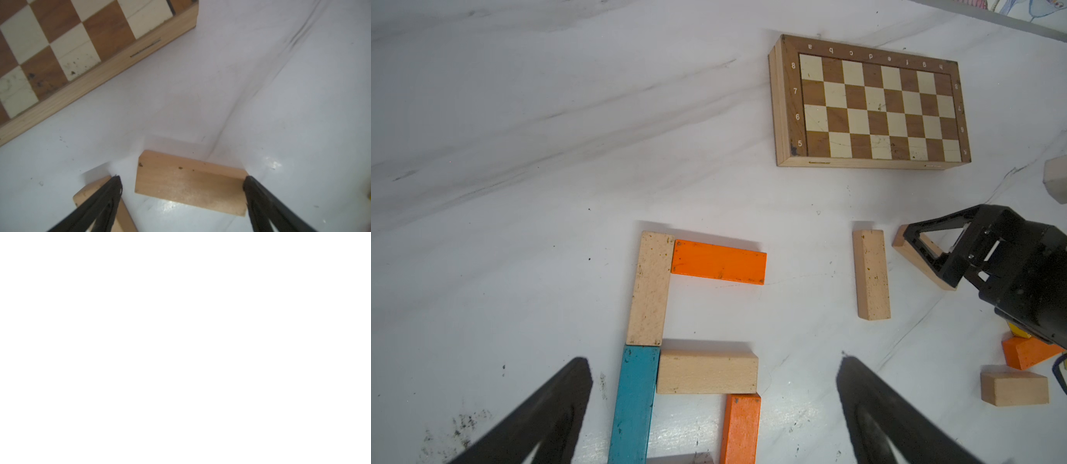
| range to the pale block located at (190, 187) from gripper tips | 0.9 centimetres. |
